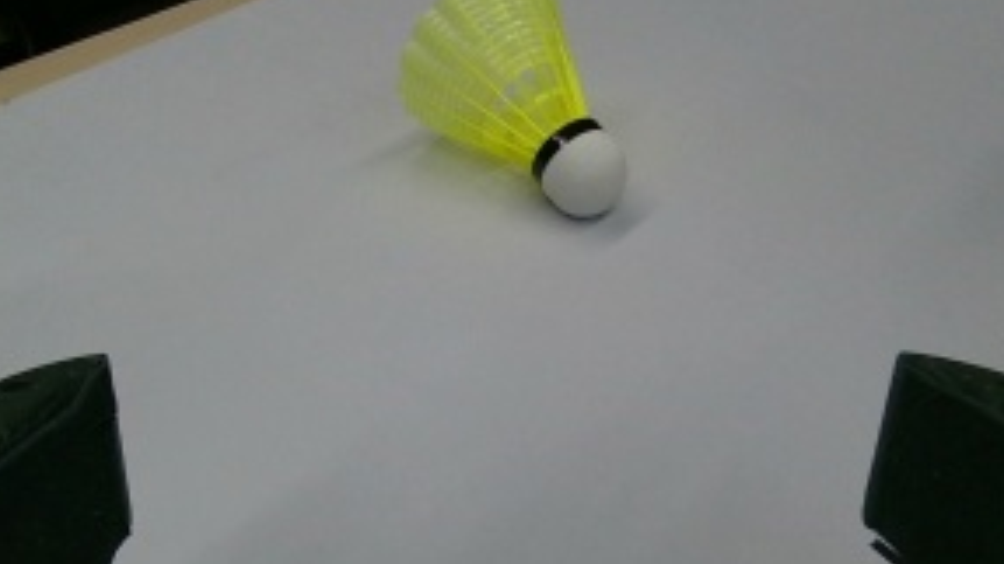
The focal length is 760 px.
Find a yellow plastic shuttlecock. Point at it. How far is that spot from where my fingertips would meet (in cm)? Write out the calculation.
Where the fingertips would meet: at (513, 421), depth ~ 11.2 cm
Yellow plastic shuttlecock: at (488, 85), depth ~ 24.2 cm
Forward = object depth - fingertip depth = 24.2 - 11.2 = 13.0 cm
Right of the fingertips ~ 0.4 cm
Down from the fingertips ~ -10.0 cm
Straight-line distance = sqrt(forward**2 + right**2 + down**2) = sqrt(13.0**2 + 0.4**2 + (-10.0)**2) = 16.4 cm
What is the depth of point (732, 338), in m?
0.20
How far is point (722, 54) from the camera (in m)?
0.33
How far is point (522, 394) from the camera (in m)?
0.19
